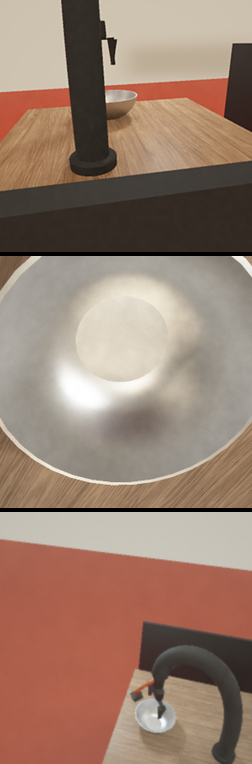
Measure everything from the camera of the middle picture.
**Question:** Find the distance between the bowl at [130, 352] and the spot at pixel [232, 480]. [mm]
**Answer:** Approximately 195 millimetres.

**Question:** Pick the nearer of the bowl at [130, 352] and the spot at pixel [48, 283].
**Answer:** the spot at pixel [48, 283]

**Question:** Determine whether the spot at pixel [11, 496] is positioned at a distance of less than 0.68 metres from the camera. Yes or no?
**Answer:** Yes

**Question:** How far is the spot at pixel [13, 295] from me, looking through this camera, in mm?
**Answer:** Roughly 169 millimetres from the viewpoint.

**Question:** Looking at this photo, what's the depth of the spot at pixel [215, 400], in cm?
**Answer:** Roughly 23.8 centimetres from the viewpoint.

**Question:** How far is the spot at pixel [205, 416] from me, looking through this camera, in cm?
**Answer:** Estimated at 24.2 centimetres.

